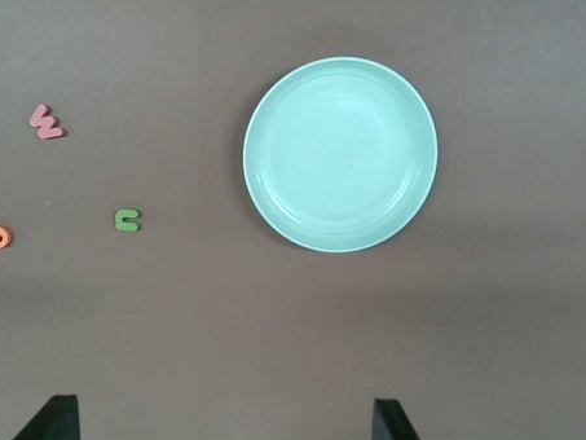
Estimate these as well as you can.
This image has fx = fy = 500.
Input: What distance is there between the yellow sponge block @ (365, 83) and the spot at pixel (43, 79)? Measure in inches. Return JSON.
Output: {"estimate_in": null}
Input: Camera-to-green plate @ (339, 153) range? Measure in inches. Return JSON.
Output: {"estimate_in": 20.9}
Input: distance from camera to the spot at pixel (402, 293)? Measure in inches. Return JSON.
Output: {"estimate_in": 22.6}
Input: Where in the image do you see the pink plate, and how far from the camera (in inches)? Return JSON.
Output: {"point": null, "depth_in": null}
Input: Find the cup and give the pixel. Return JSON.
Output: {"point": null}
